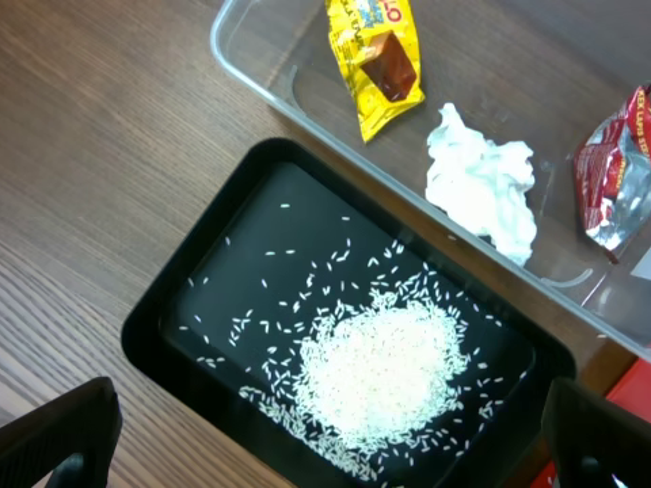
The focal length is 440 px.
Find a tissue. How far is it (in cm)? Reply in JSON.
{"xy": [480, 171], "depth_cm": 29.6}
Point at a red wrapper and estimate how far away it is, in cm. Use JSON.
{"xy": [623, 156], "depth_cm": 27.8}
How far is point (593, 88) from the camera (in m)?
0.326
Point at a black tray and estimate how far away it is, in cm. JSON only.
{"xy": [206, 289], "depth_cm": 33.4}
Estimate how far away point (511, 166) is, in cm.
29.2
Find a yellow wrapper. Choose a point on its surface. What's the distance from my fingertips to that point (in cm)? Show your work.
Where the fingertips would meet: pixel (331, 400), depth ≈ 9.5 cm
Yellow wrapper: pixel (364, 19), depth ≈ 27.1 cm
Forward = object depth − fingertip depth = 27.1 − 9.5 = 17.6 cm
Right of the fingertips ≈ 1.8 cm
Down from the fingertips ≈ -17.3 cm
Distance = √(forward² + right² + down²) = √(17.6² + 1.8² + (-17.3)²) = 24.7 cm
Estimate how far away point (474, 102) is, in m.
0.328
